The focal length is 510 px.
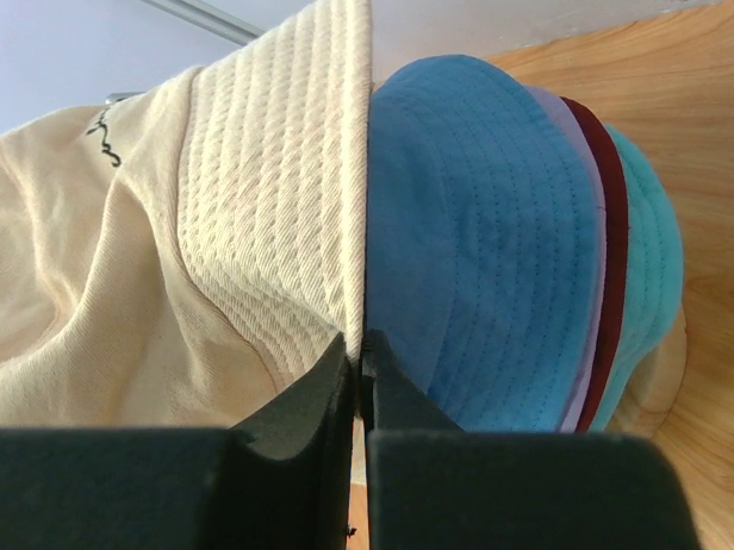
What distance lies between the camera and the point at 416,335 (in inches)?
6.32

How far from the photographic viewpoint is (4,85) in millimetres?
752

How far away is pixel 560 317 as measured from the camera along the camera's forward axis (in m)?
0.174

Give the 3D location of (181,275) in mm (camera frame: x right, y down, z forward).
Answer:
(-55, 0, 154)

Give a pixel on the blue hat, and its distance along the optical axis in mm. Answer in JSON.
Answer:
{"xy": [481, 252], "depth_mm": 174}

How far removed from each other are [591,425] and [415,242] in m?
0.103

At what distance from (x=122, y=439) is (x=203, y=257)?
4.66 inches

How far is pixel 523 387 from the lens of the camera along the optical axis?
0.176 metres

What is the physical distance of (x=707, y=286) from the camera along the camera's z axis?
0.866 feet

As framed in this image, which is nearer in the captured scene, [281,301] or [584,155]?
[281,301]

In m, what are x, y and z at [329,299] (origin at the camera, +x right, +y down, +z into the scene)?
(-0.009, 0.006, 0.131)

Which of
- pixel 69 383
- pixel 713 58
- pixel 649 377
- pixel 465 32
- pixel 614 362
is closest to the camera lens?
pixel 69 383

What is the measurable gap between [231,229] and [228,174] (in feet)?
0.054

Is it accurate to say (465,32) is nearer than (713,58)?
No

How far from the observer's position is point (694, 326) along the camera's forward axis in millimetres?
265

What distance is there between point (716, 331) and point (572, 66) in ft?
0.835

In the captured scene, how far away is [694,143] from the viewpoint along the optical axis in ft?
0.960

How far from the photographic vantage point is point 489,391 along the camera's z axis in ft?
0.572
